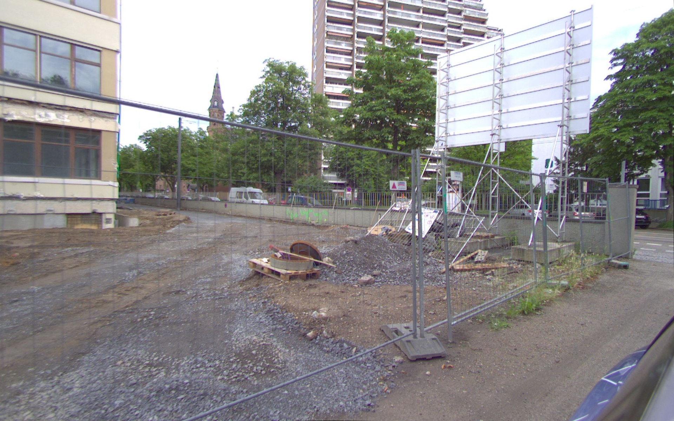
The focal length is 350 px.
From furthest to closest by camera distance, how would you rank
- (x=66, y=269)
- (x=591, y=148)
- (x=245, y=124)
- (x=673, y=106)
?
(x=591, y=148)
(x=673, y=106)
(x=66, y=269)
(x=245, y=124)

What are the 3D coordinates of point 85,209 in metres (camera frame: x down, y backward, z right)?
(0.16, -18.12, -12.86)

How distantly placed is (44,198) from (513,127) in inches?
823

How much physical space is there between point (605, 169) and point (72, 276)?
31473 mm

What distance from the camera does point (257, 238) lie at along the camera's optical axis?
13.0 metres

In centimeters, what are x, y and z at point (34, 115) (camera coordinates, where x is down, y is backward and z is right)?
(-418, -1666, -1425)

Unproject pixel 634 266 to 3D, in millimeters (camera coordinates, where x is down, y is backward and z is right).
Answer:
(1337, -8003, 6928)

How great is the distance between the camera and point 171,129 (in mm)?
51441

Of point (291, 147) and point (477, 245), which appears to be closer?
point (477, 245)

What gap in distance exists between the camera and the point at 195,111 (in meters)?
2.01

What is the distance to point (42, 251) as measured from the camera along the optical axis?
28.8ft

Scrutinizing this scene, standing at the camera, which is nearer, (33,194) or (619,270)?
(619,270)

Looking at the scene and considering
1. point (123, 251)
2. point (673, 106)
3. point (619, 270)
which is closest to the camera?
point (619, 270)

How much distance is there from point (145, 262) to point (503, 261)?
26.7ft

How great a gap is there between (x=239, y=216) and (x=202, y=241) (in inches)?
618

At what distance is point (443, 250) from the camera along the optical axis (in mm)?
10026

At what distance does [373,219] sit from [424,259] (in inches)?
319

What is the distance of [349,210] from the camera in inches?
701

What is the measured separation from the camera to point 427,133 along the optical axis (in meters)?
19.3

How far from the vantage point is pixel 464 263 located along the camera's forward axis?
882 cm

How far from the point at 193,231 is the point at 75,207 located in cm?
811

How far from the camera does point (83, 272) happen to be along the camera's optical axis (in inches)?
268

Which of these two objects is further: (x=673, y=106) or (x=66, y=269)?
(x=673, y=106)
